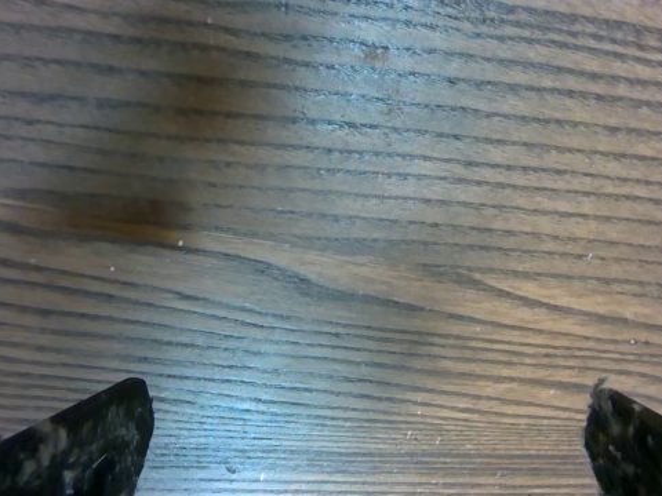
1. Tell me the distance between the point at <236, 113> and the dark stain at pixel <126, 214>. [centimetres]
Just about 4.0 cm.
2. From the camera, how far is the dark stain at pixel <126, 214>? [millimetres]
Depth: 127 mm.
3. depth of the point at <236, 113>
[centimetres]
About 12.3 cm.
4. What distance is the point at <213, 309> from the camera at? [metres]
Roughly 0.138 m from the viewpoint.
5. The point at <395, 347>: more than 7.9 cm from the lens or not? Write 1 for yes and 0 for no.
1
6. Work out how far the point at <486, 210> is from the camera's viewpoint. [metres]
Close to 0.141 m.
